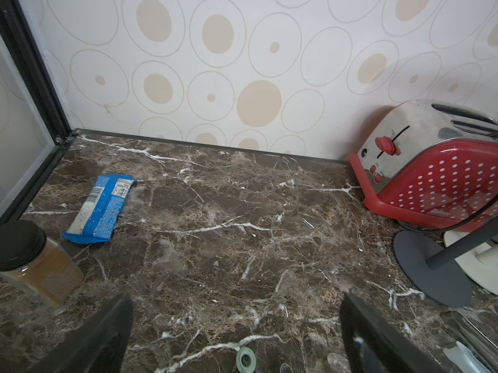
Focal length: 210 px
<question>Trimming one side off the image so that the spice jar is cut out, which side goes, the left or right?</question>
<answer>left</answer>
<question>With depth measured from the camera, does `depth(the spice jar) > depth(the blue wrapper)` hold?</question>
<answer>no</answer>
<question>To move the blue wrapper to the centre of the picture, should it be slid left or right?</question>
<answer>right</answer>
